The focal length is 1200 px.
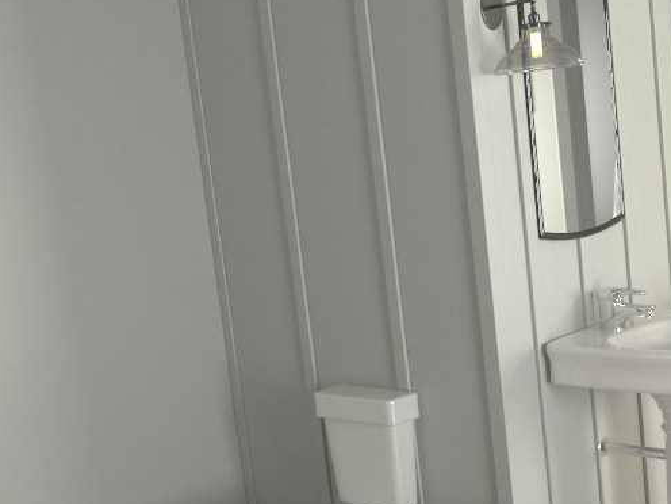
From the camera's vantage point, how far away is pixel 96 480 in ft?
12.0

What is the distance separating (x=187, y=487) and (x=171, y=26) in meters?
1.49

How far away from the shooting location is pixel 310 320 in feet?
12.1

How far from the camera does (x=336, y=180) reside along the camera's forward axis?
3.51 metres

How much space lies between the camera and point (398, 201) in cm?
335

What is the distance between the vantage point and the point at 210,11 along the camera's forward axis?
381 centimetres

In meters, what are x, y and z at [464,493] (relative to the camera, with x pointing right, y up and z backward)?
(0.36, -0.68, -3.33)

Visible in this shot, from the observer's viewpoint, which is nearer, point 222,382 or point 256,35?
point 256,35

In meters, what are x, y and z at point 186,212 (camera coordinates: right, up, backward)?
(-0.48, 0.13, -3.91)

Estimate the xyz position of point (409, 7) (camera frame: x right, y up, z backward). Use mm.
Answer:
(198, 647, -3208)

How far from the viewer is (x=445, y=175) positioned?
126 inches

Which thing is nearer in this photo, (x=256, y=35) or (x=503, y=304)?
(x=503, y=304)

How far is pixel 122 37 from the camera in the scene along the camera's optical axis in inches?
148

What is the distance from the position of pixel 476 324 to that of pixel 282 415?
0.93 metres

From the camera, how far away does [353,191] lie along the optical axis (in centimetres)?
347

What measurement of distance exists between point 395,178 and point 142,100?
94 centimetres

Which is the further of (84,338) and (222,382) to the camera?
(222,382)

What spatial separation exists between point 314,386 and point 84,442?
72 cm

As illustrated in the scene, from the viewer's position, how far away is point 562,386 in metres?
3.36

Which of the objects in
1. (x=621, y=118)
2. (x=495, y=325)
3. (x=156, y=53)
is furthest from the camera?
(x=156, y=53)

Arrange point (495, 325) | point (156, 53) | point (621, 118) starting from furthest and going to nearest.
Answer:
point (156, 53) → point (621, 118) → point (495, 325)

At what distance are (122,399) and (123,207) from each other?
0.59m

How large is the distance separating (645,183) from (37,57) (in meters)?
1.86
